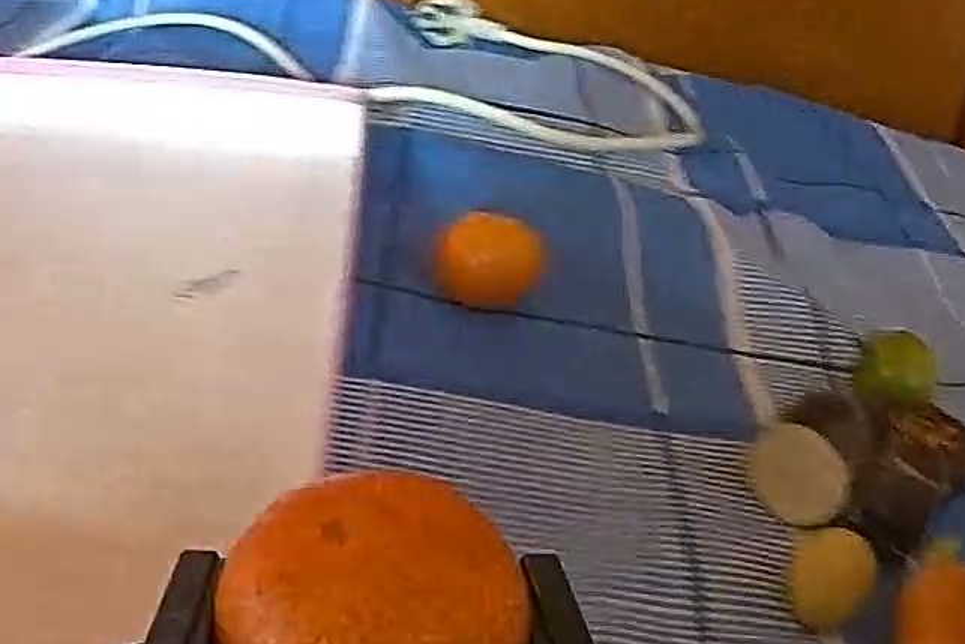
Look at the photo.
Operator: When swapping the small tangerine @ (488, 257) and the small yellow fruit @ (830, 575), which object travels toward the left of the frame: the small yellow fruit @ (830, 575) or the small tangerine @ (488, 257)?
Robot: the small yellow fruit
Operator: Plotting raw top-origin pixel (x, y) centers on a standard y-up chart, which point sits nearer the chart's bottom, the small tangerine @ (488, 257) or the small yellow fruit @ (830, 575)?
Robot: the small tangerine
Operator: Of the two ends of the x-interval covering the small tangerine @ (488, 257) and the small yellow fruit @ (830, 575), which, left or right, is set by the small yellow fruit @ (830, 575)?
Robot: right
